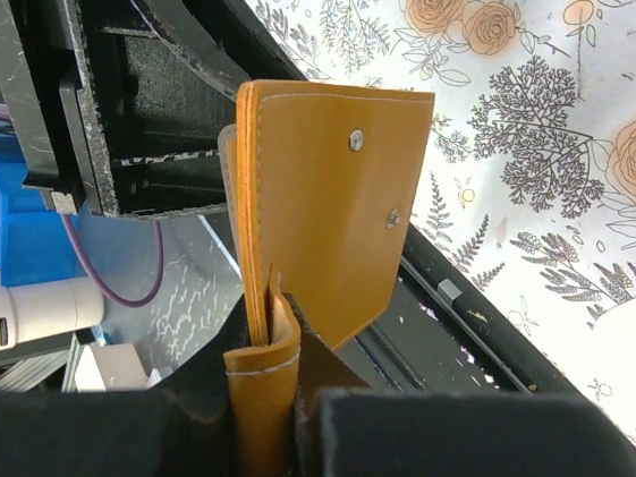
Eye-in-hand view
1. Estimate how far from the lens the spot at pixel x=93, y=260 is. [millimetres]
719
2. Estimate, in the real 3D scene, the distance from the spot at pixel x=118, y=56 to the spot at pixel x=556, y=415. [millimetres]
137
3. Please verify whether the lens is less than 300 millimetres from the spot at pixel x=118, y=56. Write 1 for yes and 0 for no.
1
